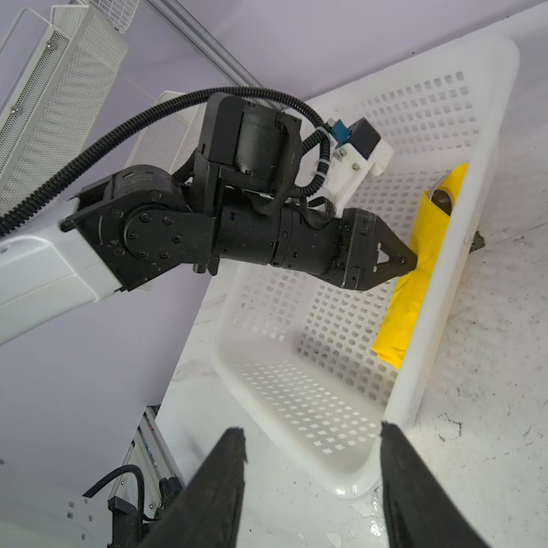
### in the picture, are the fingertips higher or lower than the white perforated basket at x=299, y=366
In the picture, the fingertips appear lower than the white perforated basket at x=299, y=366.

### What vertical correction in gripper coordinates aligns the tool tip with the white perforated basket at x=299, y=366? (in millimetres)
You'd move 204 mm down.

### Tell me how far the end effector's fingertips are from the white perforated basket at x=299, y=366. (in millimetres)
I estimate 316 mm.

